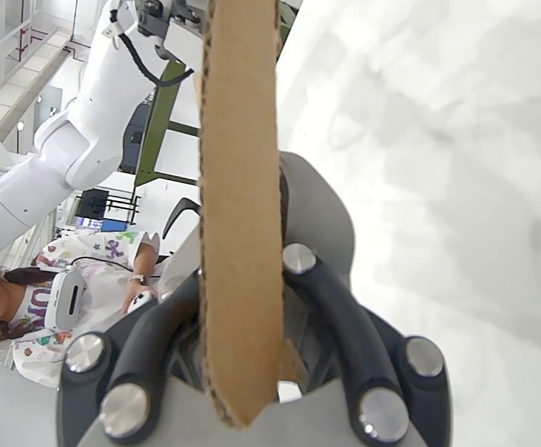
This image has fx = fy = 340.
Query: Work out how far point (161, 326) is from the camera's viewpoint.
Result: 7.7 centimeters.
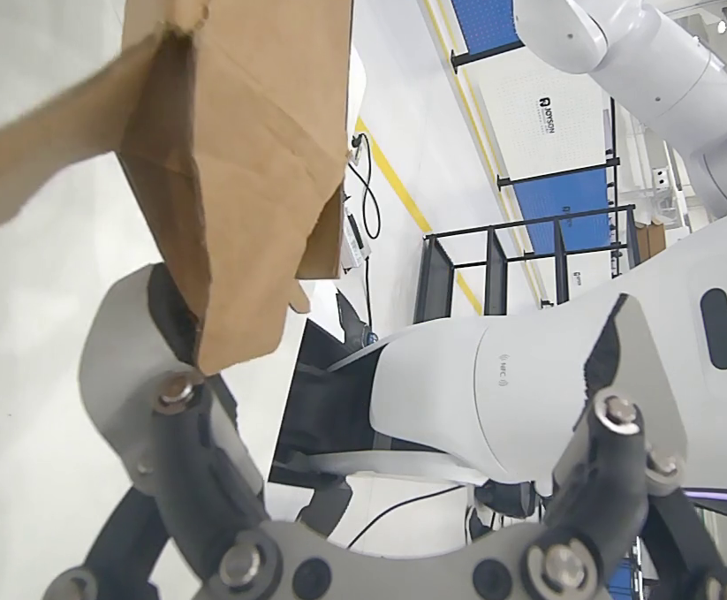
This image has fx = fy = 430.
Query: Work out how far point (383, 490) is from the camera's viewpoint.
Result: 179.5 centimeters.
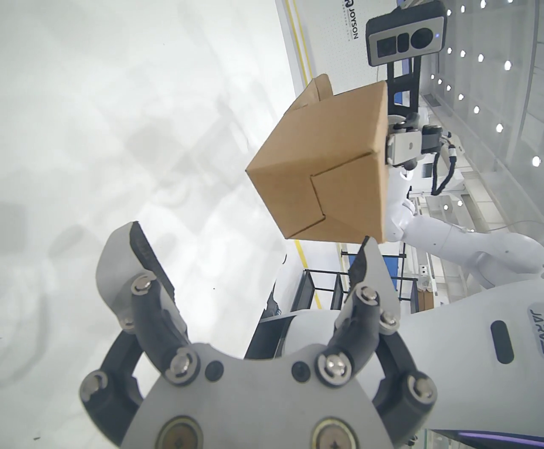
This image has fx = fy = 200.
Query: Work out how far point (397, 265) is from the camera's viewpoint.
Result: 338.0 centimeters.
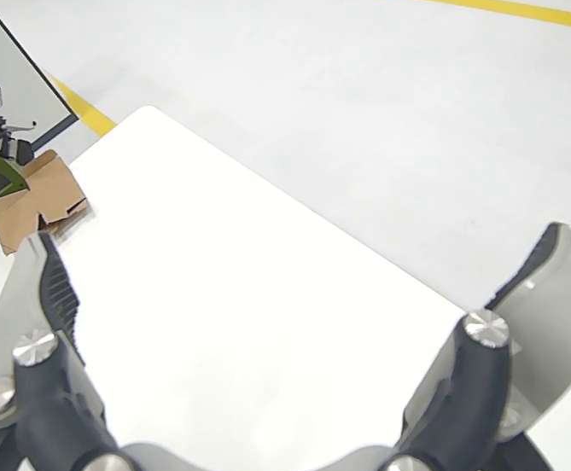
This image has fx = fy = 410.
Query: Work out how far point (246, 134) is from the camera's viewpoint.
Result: 164.4 centimeters.
